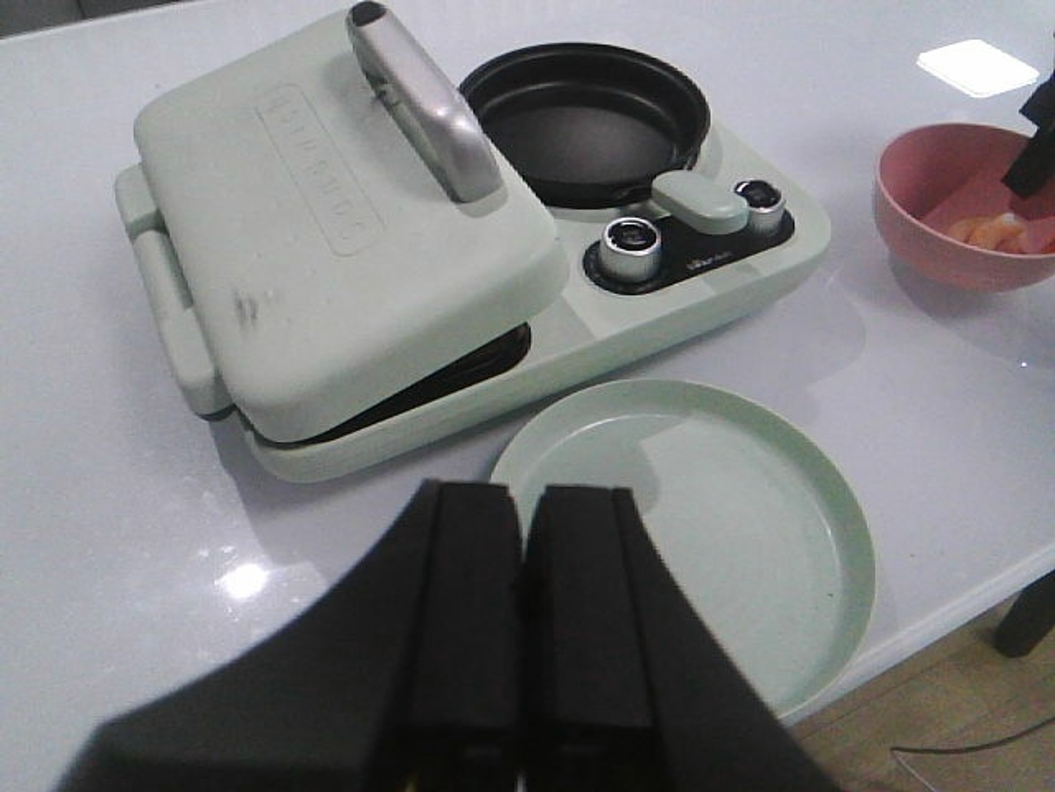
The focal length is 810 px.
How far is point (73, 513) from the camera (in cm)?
41.3
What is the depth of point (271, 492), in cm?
42.2
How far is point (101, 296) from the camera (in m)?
0.516
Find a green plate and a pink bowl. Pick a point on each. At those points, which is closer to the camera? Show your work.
Green plate: at (752, 515), depth ≈ 40.6 cm
Pink bowl: at (940, 174), depth ≈ 55.7 cm
Compare the depths: 40.6 < 55.7
Closer: green plate
